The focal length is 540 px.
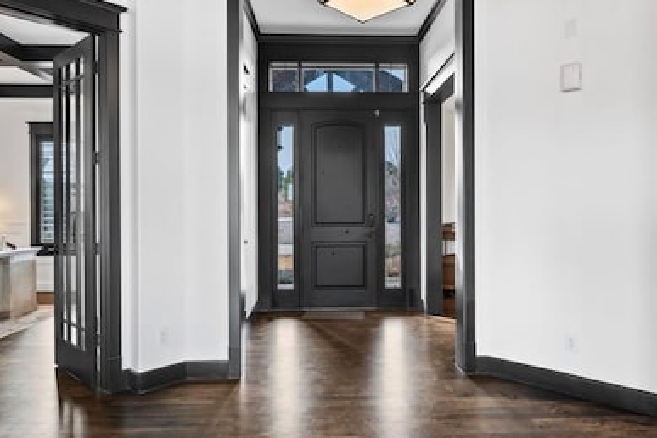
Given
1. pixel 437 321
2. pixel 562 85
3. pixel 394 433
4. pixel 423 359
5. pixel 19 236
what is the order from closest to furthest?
pixel 394 433 → pixel 562 85 → pixel 423 359 → pixel 437 321 → pixel 19 236

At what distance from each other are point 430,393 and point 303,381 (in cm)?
91

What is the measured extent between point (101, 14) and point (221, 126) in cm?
107

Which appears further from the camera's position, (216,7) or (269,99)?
(269,99)

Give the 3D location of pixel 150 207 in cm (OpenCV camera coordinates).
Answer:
(-123, -8, 374)

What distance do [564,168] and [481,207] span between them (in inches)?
26.2

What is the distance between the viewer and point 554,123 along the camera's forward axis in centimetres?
362

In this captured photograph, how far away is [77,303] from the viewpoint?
157 inches

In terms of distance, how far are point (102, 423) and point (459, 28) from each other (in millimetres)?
3654

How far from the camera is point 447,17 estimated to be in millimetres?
5318

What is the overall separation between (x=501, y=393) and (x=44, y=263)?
7491 mm

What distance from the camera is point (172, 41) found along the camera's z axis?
3.79m

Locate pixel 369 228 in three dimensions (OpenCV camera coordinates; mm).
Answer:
(515, 114, 6737)

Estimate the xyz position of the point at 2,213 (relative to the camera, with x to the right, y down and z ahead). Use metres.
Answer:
(-5.17, -0.10, 8.60)

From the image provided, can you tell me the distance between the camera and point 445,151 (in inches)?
319

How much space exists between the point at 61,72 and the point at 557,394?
432 centimetres

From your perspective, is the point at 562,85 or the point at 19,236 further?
the point at 19,236

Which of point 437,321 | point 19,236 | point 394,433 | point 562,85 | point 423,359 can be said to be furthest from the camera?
point 19,236

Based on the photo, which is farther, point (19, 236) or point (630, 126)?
point (19, 236)

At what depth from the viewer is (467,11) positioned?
158 inches

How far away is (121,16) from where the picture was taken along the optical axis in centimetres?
371

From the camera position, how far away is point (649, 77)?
10.5ft

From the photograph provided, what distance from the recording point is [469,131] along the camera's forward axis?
403cm
